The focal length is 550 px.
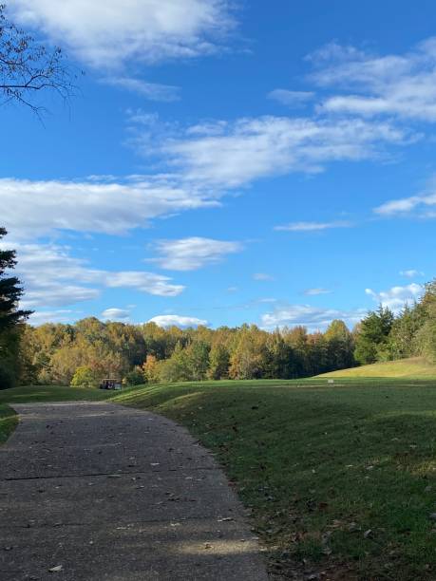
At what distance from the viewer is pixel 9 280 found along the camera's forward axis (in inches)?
1439

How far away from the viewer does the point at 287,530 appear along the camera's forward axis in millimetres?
6141

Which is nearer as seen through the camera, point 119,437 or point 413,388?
point 119,437

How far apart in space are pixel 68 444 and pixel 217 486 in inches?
229

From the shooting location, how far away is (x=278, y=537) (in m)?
5.94

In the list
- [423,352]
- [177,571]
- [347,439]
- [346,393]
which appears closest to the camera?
[177,571]

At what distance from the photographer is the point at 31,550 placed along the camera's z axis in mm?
5691

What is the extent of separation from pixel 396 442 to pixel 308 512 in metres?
2.39

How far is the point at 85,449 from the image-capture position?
1216cm

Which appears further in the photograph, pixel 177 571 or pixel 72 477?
pixel 72 477

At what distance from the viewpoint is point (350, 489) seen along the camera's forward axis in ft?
22.4

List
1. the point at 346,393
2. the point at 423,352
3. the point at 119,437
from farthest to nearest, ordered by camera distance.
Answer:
the point at 423,352
the point at 346,393
the point at 119,437

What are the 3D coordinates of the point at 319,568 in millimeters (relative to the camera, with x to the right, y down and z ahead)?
(939, 2567, 5082)

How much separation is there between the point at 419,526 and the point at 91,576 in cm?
312

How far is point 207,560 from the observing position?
525 cm

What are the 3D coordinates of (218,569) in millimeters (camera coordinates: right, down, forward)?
(9, 2550, 5031)

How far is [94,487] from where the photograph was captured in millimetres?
8508

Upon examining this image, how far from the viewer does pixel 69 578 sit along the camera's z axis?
193 inches

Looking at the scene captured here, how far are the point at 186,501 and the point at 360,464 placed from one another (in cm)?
245

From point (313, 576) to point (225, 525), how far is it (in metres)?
1.66

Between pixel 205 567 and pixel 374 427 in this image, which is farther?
pixel 374 427

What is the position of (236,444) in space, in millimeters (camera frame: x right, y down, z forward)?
(401, 3258, 11609)

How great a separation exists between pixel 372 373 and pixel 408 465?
51102mm
